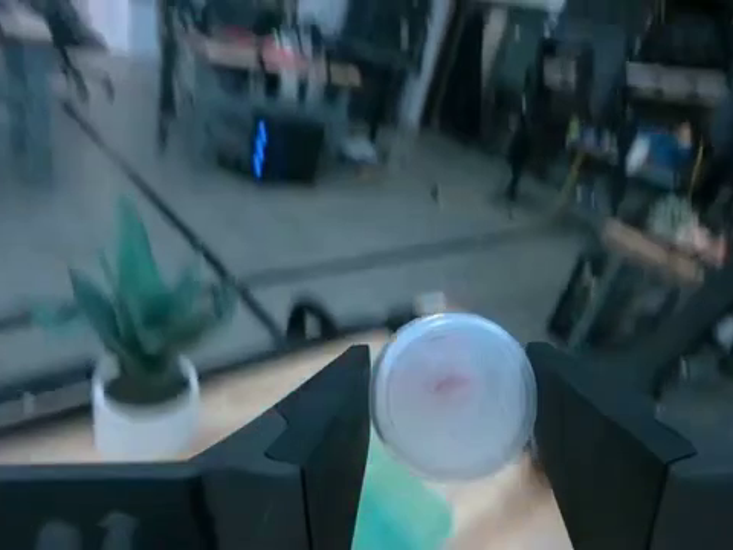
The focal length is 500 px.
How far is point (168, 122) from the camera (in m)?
3.796
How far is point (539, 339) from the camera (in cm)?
277.9
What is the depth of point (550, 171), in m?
4.799
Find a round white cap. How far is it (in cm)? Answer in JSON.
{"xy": [452, 393], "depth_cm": 9.9}
